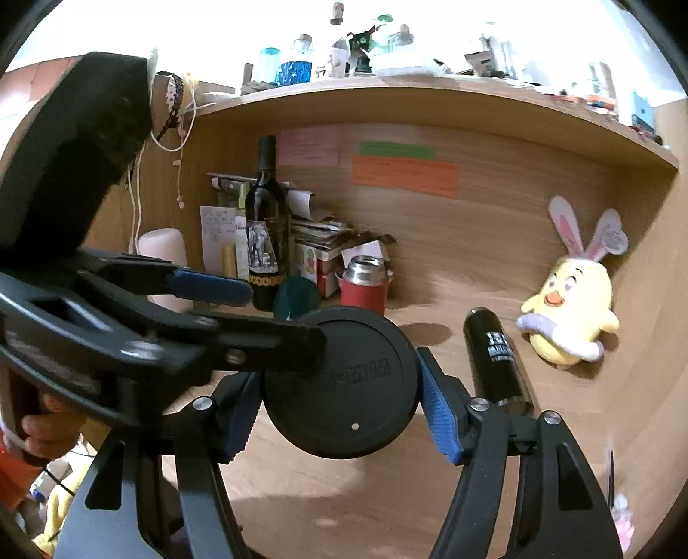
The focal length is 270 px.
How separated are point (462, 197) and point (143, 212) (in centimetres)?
56.0

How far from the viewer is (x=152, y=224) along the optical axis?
14.59 inches

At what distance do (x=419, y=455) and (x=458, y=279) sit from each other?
356 millimetres

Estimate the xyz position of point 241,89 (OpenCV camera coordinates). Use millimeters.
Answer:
(-154, -310, 314)

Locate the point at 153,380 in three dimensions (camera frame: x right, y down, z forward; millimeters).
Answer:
(-37, 19, 41)

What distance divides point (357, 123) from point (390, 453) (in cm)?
53.1

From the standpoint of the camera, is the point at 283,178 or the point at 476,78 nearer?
the point at 476,78

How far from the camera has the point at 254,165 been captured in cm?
57.5

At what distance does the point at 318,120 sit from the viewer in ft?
1.441

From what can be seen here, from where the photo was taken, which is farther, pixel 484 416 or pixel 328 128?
pixel 328 128

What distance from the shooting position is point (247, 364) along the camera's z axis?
74 millimetres

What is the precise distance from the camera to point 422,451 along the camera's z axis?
21.7cm

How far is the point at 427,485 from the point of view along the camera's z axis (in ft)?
0.592

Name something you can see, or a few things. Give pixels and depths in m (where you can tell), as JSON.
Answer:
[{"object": "cluttered shelf", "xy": [430, 86], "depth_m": 0.203}, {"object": "plush chick", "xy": [568, 314]}]

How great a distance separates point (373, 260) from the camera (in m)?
0.344

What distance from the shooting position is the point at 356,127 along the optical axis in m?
0.451

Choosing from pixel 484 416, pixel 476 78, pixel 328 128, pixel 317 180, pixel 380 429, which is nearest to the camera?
pixel 484 416

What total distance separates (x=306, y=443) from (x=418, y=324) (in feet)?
1.243
